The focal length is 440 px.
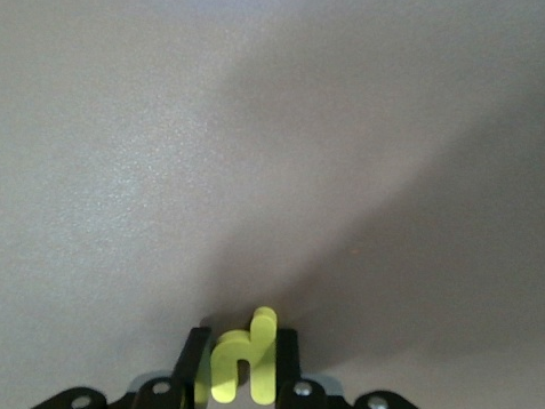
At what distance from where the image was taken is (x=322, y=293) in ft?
0.501

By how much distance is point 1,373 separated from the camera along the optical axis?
175mm

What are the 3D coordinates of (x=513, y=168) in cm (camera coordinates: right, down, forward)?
(7.6, -1.1, 13.7)

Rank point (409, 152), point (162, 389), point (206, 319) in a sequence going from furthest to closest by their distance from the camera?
1. point (206, 319)
2. point (409, 152)
3. point (162, 389)

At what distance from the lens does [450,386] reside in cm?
15.4

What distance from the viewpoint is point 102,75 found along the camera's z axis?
0.479 feet

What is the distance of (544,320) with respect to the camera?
5.75 inches

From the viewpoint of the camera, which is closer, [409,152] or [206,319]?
[409,152]

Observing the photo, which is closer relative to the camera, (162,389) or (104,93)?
(162,389)

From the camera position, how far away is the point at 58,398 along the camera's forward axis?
0.113 m

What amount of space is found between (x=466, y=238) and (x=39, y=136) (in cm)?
14.9

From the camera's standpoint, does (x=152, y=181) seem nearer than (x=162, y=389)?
No

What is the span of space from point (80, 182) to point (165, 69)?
0.050 metres

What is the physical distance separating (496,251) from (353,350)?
0.192 ft

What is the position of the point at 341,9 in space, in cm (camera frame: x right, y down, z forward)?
(2.1, -6.0, 13.3)

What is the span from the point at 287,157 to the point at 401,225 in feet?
0.143

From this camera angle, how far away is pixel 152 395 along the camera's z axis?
11.6 centimetres

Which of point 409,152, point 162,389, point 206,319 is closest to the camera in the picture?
point 162,389

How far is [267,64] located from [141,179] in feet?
0.190

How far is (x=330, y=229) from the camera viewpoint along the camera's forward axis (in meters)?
0.148

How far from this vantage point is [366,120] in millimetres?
139

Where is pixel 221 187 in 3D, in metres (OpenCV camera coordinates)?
(-0.017, -0.006, 0.149)

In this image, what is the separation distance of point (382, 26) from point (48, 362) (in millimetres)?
171
